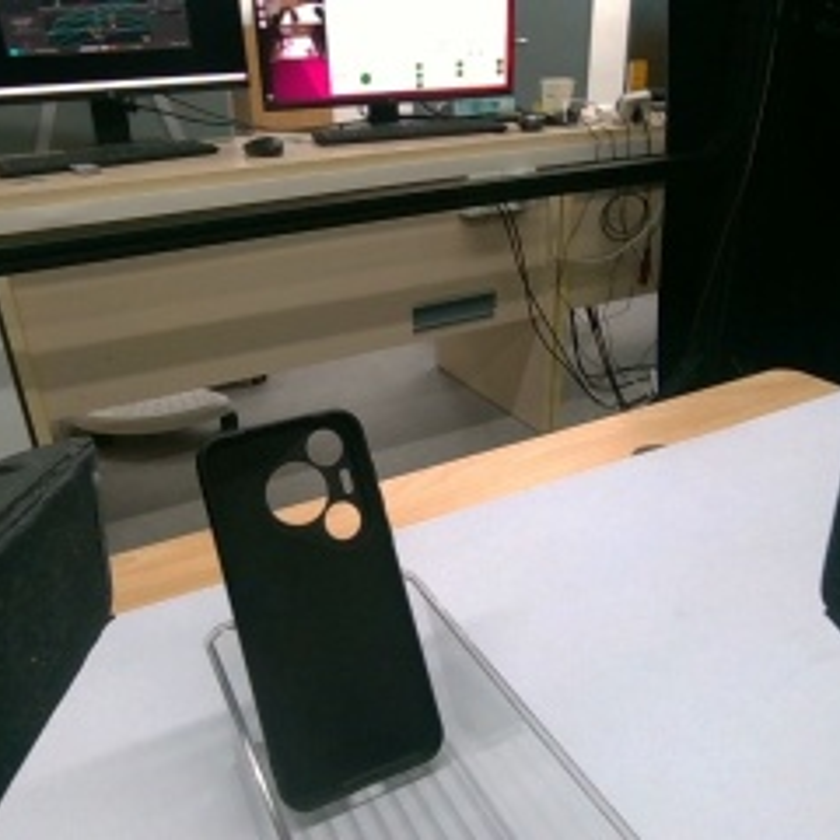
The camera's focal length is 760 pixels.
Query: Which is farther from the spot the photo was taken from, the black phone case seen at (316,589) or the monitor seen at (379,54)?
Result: monitor
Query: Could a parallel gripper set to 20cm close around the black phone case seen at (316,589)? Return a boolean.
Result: true
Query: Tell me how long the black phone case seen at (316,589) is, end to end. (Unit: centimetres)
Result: 16.5
